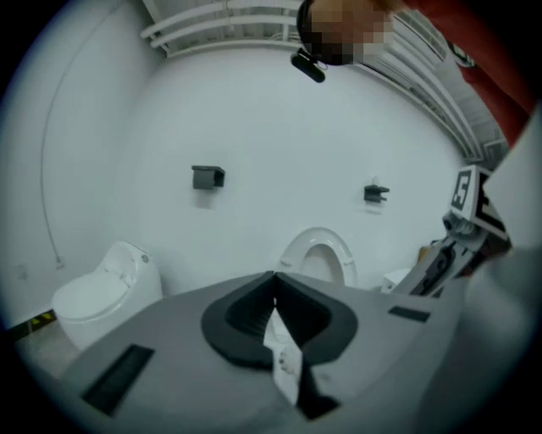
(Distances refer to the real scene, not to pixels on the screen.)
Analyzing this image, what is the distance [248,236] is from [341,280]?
0.553m

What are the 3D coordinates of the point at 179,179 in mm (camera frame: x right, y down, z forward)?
(-646, -247, 759)

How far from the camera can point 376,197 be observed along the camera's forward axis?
0.748m

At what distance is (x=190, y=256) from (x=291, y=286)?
3.030 ft

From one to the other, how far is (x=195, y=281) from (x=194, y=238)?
323mm

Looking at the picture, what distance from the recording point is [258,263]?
2.540 feet

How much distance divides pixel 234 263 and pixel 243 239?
17.2cm

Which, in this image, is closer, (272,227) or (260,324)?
(260,324)

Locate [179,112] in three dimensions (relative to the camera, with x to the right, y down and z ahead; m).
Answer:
(-0.778, -0.859, 0.756)

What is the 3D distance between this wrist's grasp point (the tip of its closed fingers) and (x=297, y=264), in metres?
0.350

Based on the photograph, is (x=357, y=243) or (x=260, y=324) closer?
(x=260, y=324)

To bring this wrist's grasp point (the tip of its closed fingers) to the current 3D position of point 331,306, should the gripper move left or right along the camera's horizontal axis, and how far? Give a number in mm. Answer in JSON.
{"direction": "right", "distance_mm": 24}

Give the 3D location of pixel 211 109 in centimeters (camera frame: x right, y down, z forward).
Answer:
(-46.9, -81.0, 76.8)

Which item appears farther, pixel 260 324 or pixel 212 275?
pixel 212 275

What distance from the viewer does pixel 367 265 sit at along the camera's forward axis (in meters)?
0.781

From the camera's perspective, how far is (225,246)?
0.773m

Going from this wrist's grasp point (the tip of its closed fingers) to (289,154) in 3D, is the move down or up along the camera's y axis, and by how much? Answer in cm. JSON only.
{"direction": "up", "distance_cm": 44.2}

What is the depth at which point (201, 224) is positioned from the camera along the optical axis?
767 millimetres

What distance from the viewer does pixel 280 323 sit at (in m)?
0.380

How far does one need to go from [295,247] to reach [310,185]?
0.478 metres

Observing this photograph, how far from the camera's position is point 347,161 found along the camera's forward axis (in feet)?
2.576

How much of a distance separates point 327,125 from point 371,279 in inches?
47.67

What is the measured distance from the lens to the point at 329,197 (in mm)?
779

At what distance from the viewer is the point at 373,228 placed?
78.3cm

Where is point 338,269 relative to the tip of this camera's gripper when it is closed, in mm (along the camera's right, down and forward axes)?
(245, 155, 328)
